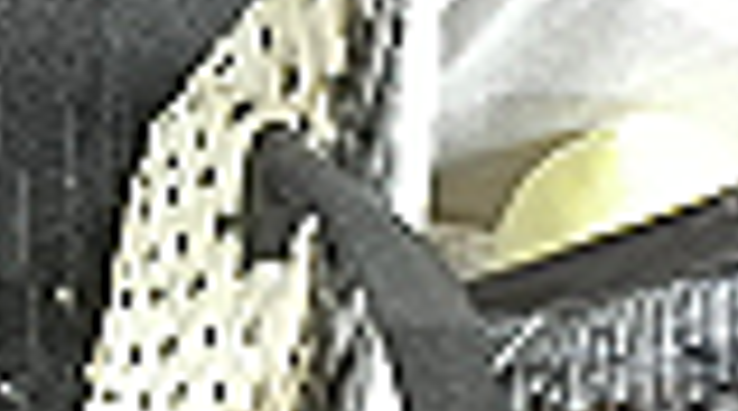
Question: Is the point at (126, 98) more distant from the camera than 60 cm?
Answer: Nope

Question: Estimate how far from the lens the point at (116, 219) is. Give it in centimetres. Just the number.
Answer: 31.0

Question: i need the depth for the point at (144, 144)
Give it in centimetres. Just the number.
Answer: 32.4

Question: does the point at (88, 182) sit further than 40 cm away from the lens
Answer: Nope

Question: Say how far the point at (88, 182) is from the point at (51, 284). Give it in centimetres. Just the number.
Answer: 4.2

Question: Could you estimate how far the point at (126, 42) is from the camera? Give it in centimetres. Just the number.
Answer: 33.2

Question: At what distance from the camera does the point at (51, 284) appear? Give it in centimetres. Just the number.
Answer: 28.9

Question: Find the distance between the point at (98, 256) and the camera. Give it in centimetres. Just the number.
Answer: 30.2

